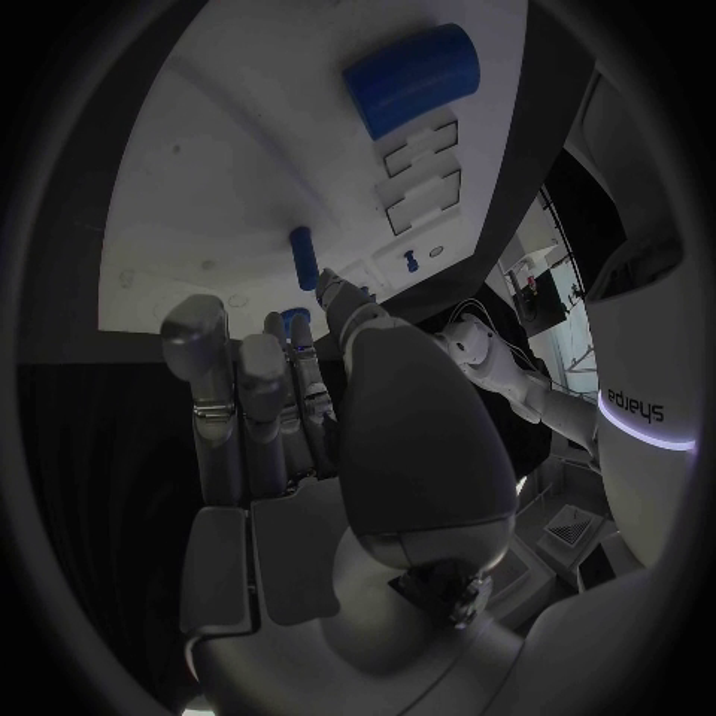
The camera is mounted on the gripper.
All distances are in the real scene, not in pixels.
Between the spot at pixel (299, 181) and the spot at pixel (467, 170), the distance is 14.8 centimetres.
Between the spot at pixel (179, 287) and the spot at pixel (288, 182), the distance is 10.8 centimetres.
Between the spot at pixel (449, 154) and the spot at pixel (302, 261), the distance is 12.1 centimetres.
From the look of it, the spot at pixel (288, 182) is 9.4 centimetres from the camera.
The camera is separated from the spot at pixel (302, 261) by 12.9 centimetres.
Measured from the camera, the spot at pixel (305, 302) sits behind the spot at pixel (467, 170) by 12.4 centimetres.
